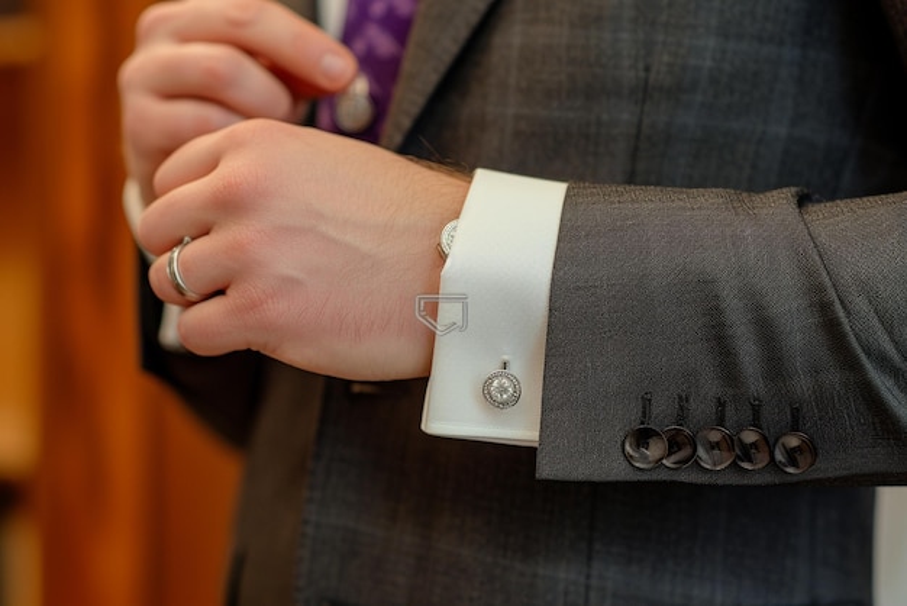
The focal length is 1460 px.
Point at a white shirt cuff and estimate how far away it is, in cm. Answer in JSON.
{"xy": [494, 309], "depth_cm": 48.9}
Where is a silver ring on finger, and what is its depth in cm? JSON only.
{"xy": [178, 274], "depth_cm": 52.4}
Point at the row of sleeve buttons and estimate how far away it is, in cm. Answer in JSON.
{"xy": [716, 442], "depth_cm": 47.7}
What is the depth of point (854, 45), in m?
0.547
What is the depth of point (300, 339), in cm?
50.9
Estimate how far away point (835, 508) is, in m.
0.582
